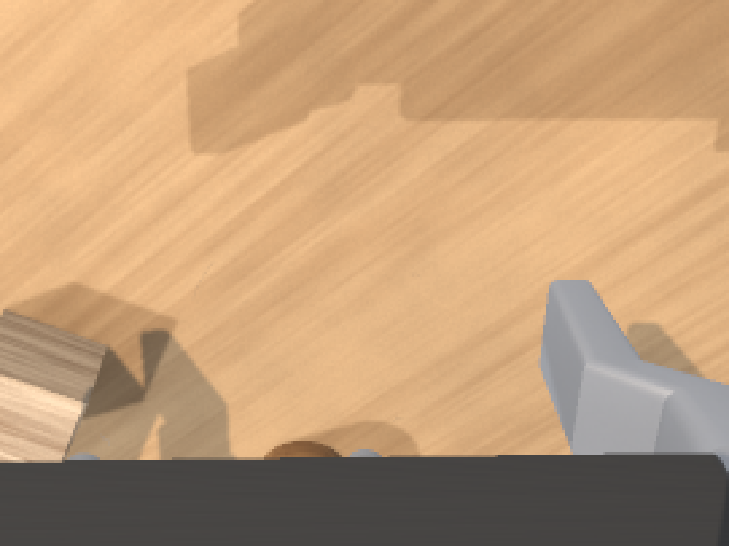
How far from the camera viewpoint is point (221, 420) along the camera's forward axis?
0.26m

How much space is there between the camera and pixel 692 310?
0.808 ft

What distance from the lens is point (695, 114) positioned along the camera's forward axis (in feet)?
0.73

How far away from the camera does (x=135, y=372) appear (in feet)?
0.81

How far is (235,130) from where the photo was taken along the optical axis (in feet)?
0.72

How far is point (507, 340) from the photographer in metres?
0.25

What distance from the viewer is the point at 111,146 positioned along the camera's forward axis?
21.9 cm

